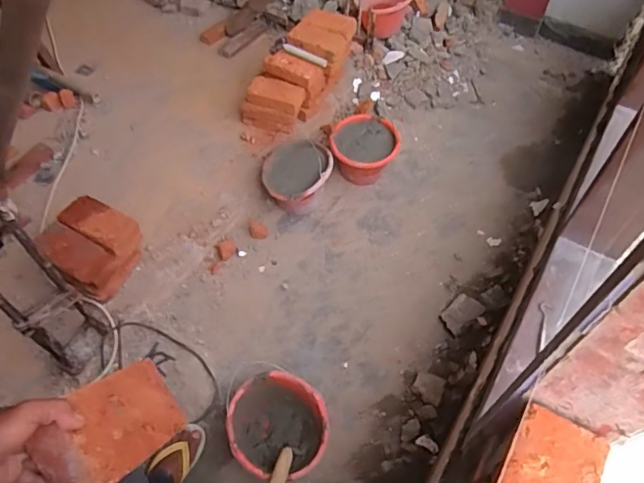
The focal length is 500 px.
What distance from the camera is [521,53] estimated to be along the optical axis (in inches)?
95.69

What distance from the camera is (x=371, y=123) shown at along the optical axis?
189.2 cm

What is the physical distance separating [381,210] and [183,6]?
1.617 metres

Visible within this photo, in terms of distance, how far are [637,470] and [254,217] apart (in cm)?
192.9

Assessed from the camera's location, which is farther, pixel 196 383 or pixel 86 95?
pixel 86 95

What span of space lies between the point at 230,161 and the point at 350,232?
538mm

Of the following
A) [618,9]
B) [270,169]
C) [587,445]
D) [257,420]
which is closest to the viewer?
[587,445]

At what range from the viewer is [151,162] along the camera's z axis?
6.205ft

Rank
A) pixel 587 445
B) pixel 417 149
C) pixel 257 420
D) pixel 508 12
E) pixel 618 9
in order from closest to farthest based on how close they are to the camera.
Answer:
pixel 587 445 → pixel 257 420 → pixel 417 149 → pixel 618 9 → pixel 508 12

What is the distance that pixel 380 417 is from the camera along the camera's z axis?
1387mm

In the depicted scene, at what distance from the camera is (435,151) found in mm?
2013

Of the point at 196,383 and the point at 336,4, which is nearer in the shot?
the point at 196,383

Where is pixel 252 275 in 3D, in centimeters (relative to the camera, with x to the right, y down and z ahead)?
(-23.1, 11.3, 164.7)

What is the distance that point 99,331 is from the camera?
1439 millimetres

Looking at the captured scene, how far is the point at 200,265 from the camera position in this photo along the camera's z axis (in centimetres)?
163.2

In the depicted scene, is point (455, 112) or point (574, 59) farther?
point (574, 59)

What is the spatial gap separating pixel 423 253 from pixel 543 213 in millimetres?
484

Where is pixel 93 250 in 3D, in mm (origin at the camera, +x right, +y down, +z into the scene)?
(-651, 26, 1408)

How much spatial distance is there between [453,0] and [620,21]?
0.757 meters

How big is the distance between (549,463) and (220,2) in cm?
262.1

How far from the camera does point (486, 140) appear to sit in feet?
6.704

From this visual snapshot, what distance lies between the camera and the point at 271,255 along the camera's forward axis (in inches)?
66.66

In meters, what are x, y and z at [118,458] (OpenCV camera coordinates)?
(-0.213, 0.227, 0.518)
